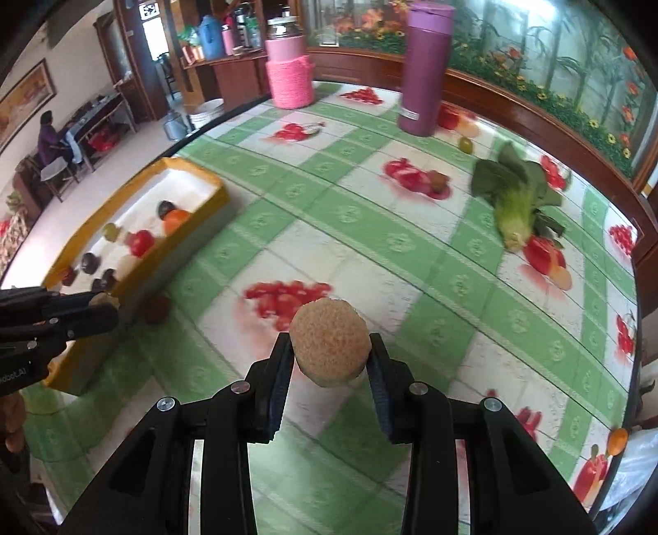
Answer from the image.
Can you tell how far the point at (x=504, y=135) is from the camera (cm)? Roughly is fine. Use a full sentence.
The distance between the camera and the point at (x=504, y=135) comes out to 29cm.
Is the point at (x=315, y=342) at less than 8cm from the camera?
No
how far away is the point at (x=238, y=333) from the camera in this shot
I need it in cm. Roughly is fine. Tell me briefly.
From the lens, the point at (x=238, y=333) is about 19cm away.
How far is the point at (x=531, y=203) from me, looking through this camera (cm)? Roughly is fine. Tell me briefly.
The depth of the point at (x=531, y=203) is 19cm.
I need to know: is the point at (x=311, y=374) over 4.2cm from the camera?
Yes
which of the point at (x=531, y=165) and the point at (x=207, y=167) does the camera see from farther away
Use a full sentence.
Measured from the camera, the farther of the point at (x=531, y=165) and the point at (x=207, y=167) is the point at (x=207, y=167).
